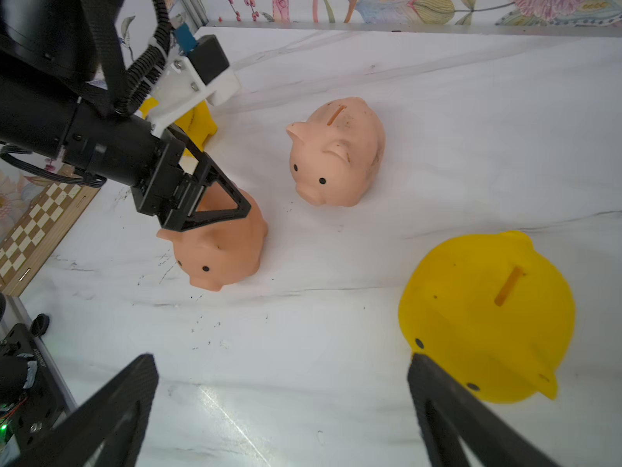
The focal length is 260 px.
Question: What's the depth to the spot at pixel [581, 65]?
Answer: Approximately 34.4 cm.

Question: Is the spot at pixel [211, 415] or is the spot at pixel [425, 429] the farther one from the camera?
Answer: The spot at pixel [211, 415].

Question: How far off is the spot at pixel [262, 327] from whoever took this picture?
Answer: Approximately 31.1 cm.

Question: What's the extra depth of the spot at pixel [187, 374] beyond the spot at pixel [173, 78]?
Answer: Approximately 11.1 cm.

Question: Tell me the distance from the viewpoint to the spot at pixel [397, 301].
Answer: Approximately 29.1 cm.

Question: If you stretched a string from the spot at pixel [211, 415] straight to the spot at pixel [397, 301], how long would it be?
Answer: Approximately 23.8 cm.

